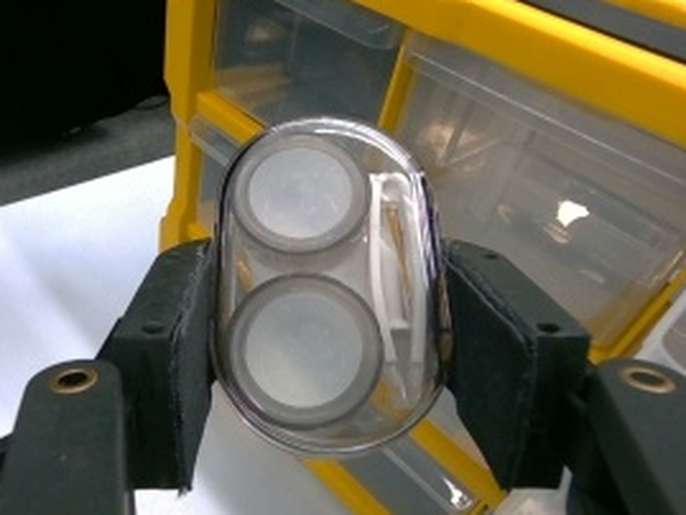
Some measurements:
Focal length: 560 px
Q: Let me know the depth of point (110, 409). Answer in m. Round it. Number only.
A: 0.06
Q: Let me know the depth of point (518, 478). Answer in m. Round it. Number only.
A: 0.08
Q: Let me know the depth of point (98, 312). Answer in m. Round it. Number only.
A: 0.44
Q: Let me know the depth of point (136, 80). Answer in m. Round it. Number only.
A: 1.61
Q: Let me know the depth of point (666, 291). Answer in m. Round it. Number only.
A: 0.19
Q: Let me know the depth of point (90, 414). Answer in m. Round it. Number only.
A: 0.06
